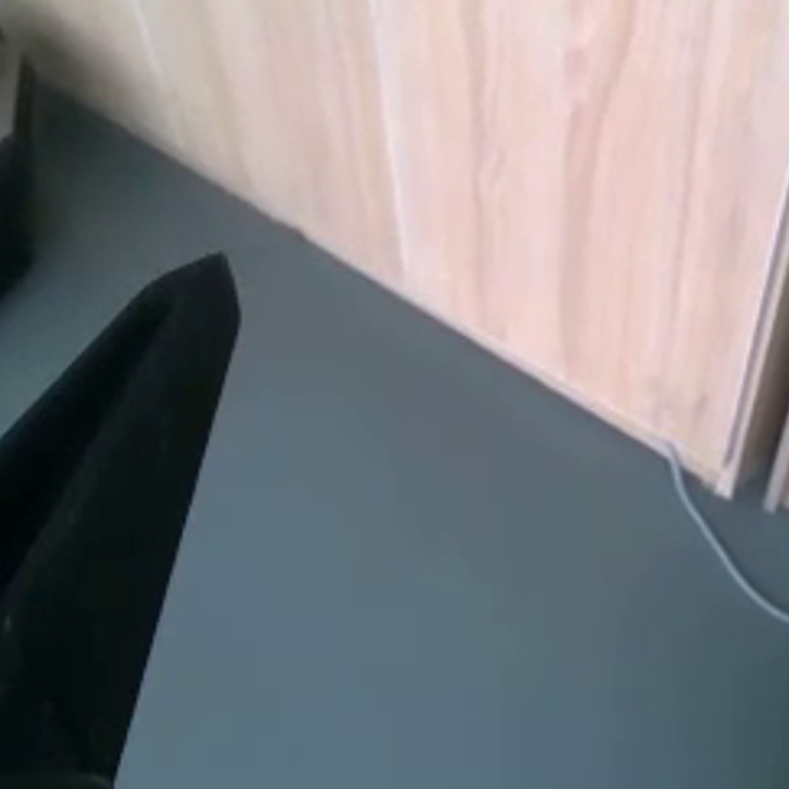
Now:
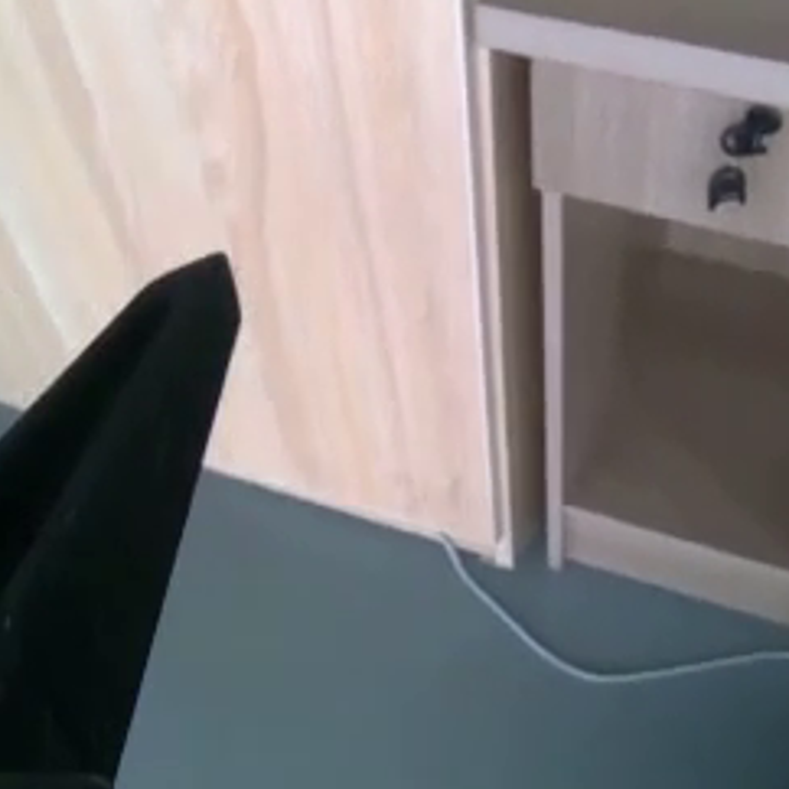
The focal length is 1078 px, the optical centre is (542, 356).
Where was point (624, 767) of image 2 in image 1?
out of view
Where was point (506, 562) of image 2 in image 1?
[726, 492]
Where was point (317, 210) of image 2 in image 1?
[656, 108]
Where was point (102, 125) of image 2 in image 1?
[491, 0]
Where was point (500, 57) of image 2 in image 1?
out of view
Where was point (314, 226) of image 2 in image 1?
[649, 123]
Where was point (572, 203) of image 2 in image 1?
out of view
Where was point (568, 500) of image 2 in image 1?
out of view
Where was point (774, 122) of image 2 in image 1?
out of view
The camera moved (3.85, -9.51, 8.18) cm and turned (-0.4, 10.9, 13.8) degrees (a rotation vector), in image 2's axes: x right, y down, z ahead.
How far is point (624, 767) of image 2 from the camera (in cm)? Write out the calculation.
Same point in image 1: out of view, so can't triangulate
Estimated depth ≈ 97.5 cm
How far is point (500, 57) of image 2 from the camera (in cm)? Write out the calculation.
Same point in image 1: out of view, so can't triangulate
Estimated depth ≈ 63.7 cm
